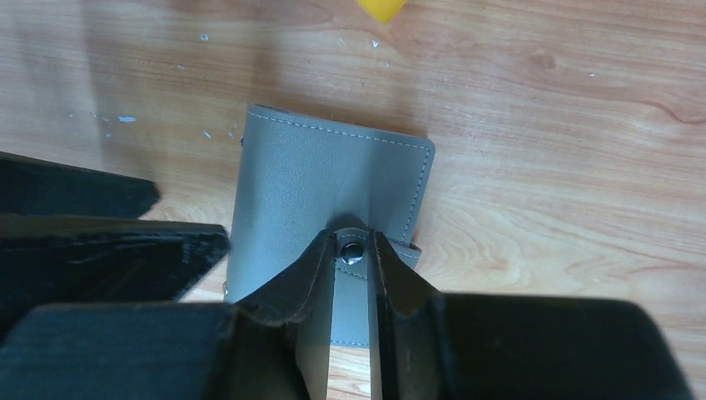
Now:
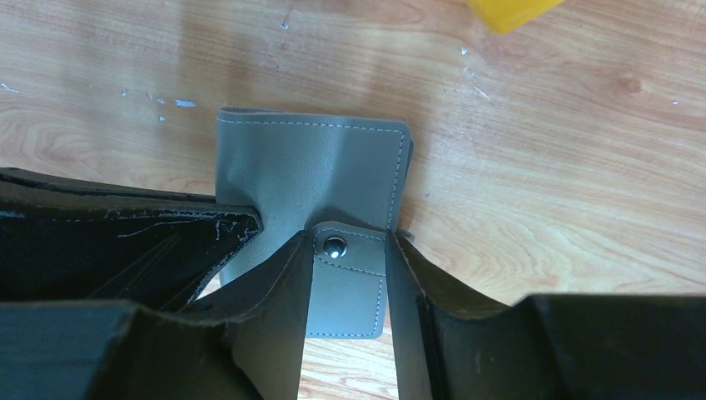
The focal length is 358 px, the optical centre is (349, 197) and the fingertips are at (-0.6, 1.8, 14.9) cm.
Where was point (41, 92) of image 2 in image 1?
out of view
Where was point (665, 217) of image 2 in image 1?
[605, 191]
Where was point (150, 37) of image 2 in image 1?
[87, 60]
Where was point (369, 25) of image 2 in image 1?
[283, 28]
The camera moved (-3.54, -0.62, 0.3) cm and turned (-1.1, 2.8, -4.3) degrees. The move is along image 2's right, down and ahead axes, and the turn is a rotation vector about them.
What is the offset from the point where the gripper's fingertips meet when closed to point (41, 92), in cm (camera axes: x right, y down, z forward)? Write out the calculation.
In image 1: out of view, so can't triangulate
Depth by eye: about 15.4 cm
Right of the camera: about -13.4 cm
Down from the camera: about -4.6 cm
Offset = (right, down, depth) - fingertips = (-13.4, -4.6, 15.4) - (-0.6, 1.8, 14.9) = (-12.8, -6.4, 0.5) cm
Would the fingertips close on that exact spot? no
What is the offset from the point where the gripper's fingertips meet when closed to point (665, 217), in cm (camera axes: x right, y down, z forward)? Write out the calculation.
In image 1: (605, 191)
Lens distortion: small
Corrected for the turn = (605, 191) rotated by (1.1, -2.8, 4.3) degrees = (579, 202)
Disparity in x = 579 - 665 = -86 px
Pixels from centre = 579 - 349 = 230 px
Depth = (focal length * move right - pixels from centre * move ahead) / disparity = (358 * (-3.54) - 230 * 0.3) / (-86) = (-1267.32 - 69) / (-86) = -1336.32 / (-86) = 15.5 cm
Right of the camera: about 13.9 cm
Down from the camera: about 0.8 cm
Offset = (right, down, depth) - fingertips = (13.9, 0.8, 15.5) - (-0.6, 1.8, 14.9) = (14.5, -1.0, 0.6) cm
Would the fingertips close on that exact spot? no
